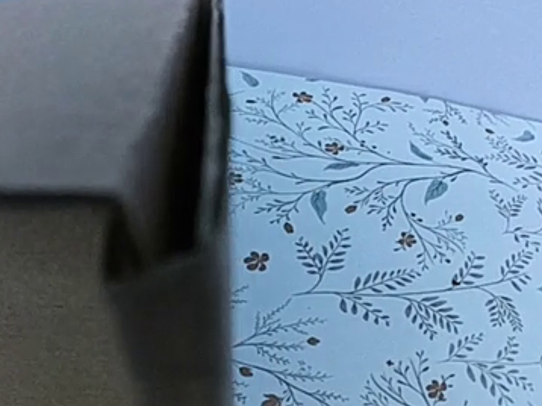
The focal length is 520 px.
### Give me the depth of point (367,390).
roughly 0.280 m

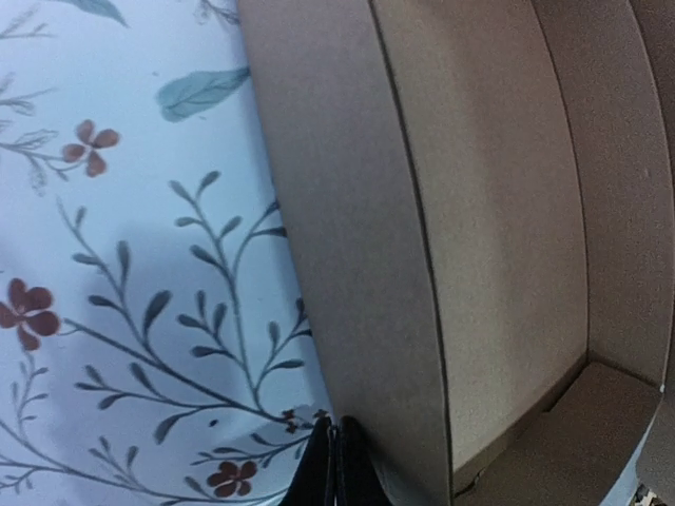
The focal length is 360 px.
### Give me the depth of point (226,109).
roughly 0.090 m

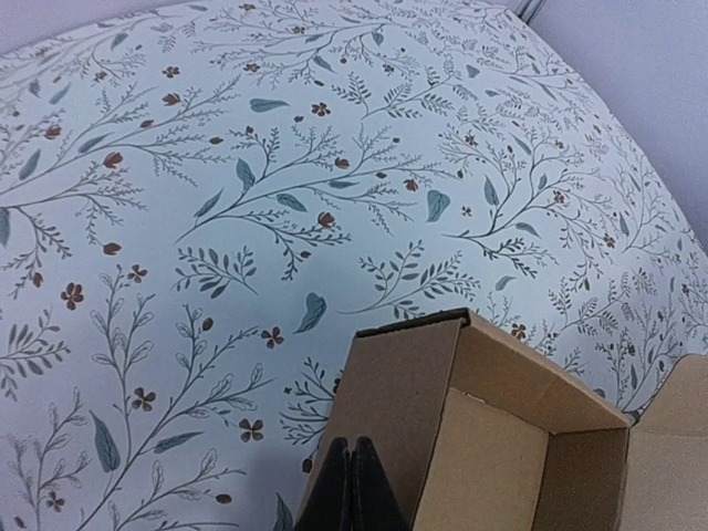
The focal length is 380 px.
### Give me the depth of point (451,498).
roughly 0.164 m

